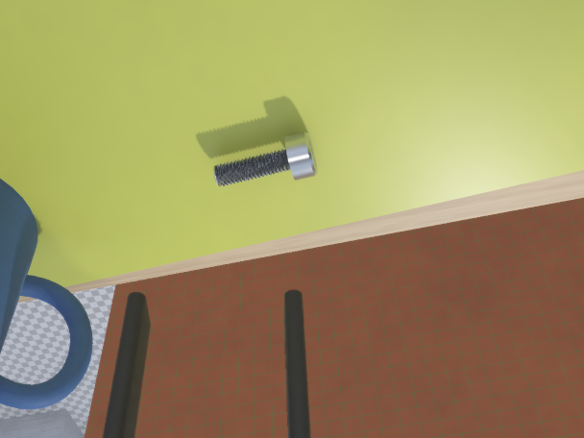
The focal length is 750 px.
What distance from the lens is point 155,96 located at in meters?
0.306

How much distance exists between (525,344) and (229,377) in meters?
0.266

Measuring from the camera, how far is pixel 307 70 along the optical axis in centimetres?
30.2

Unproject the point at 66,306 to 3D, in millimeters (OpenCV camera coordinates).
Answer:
(-102, 40, 336)

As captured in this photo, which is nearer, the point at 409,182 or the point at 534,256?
the point at 409,182

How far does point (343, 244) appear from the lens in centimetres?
79.9

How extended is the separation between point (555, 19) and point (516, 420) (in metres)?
0.394

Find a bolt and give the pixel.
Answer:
[272, 162]

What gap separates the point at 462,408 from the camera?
0.617 metres

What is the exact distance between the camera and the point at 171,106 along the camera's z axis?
309mm

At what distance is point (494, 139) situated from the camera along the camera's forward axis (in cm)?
32.6

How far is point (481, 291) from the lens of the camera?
0.708m

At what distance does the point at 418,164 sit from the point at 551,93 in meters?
0.062

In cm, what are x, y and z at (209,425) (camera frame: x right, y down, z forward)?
(-7.2, 18.1, 65.7)

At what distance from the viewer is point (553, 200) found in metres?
0.350

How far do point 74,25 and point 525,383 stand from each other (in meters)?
0.483
